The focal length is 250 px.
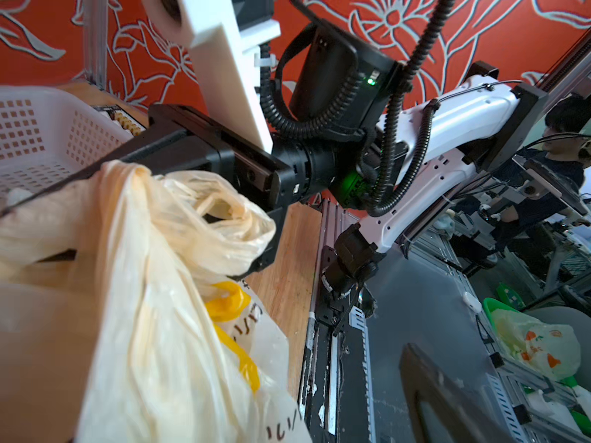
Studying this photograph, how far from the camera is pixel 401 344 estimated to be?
52.4cm

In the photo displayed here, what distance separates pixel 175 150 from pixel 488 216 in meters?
1.448

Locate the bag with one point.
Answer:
[168,306]

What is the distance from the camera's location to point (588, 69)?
1.551ft

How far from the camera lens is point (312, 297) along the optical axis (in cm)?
49.9

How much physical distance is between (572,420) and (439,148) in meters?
0.806

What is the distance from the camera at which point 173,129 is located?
137 mm

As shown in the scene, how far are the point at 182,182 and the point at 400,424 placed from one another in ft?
1.594

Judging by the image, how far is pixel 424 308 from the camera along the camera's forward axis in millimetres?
649

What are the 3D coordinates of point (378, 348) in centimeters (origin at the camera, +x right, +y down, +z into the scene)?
(16.2, 23.1, 49.0)

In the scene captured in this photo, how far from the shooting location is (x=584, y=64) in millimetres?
471

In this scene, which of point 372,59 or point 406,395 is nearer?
point 406,395

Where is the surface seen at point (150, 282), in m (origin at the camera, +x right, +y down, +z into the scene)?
(-0.044, 0.017, 0.076)

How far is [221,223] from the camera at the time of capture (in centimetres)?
11.0

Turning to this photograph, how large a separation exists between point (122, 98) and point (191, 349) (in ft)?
2.918

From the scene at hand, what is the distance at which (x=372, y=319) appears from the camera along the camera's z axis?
21.16 inches

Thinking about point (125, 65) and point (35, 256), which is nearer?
point (35, 256)

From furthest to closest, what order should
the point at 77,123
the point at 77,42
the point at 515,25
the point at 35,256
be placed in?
the point at 77,42 > the point at 515,25 > the point at 77,123 > the point at 35,256
